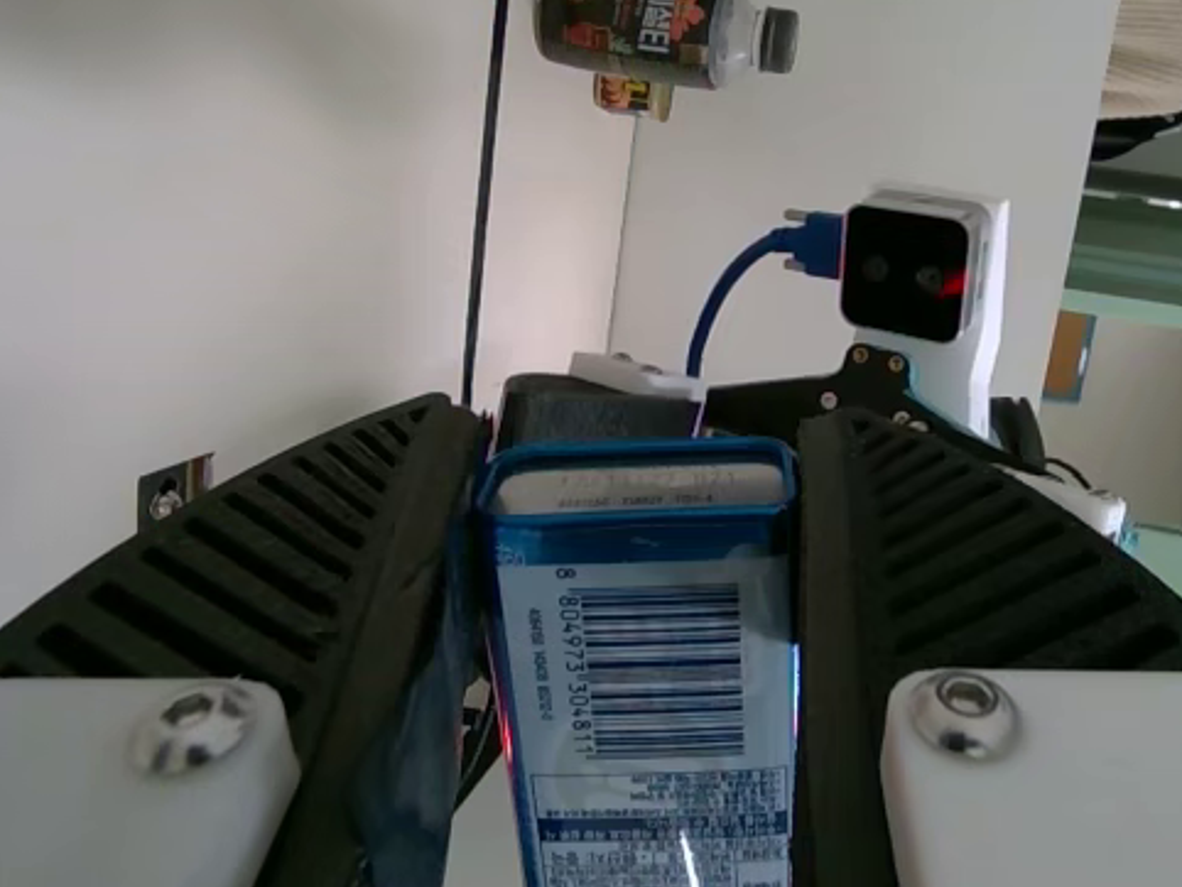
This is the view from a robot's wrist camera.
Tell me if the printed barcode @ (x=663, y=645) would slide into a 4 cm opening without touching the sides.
yes
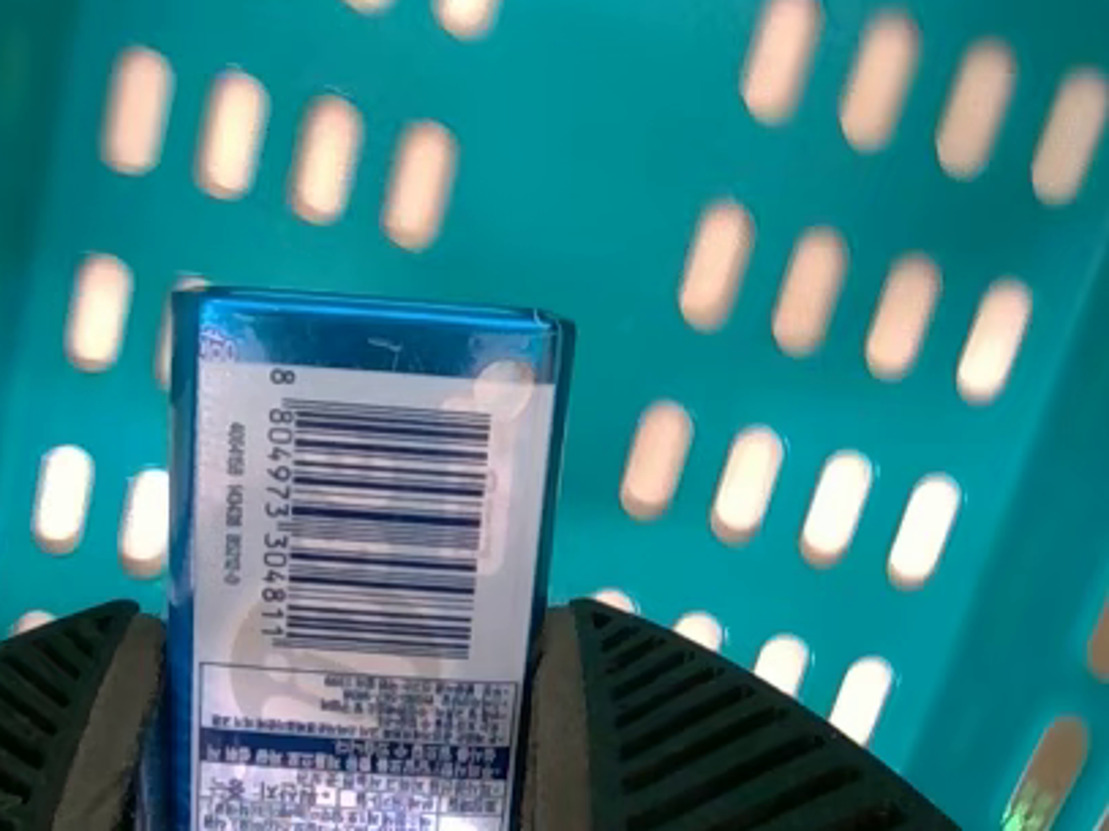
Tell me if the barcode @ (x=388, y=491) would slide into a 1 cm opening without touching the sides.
no
